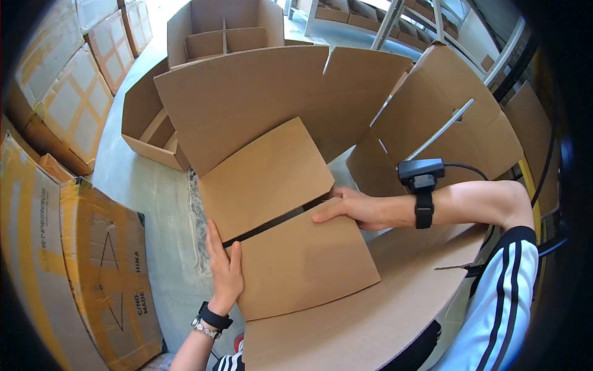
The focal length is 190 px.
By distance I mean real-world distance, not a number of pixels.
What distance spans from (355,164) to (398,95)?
32.1 centimetres

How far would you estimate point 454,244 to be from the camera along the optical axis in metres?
0.17

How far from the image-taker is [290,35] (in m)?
1.23

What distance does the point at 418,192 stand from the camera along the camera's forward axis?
0.656 ft

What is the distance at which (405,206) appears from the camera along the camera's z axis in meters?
0.21

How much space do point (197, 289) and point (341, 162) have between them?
0.67 metres

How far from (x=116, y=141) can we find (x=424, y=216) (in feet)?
3.64

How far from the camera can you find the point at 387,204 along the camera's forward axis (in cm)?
22.3

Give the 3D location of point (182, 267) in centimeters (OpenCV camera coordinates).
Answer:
(-31.4, 26.6, 48.6)

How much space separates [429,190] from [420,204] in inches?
0.89

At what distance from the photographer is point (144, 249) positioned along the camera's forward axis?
471 mm

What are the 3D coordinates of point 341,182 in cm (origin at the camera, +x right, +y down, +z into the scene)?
(21.4, 0.5, 67.8)

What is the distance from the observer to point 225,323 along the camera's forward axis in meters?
0.25

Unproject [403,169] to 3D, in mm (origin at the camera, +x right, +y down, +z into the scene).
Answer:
(162, -16, 219)

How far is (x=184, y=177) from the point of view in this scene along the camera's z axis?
0.61 m

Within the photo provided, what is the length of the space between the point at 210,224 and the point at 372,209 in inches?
11.06

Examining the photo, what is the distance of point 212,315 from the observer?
24.4cm
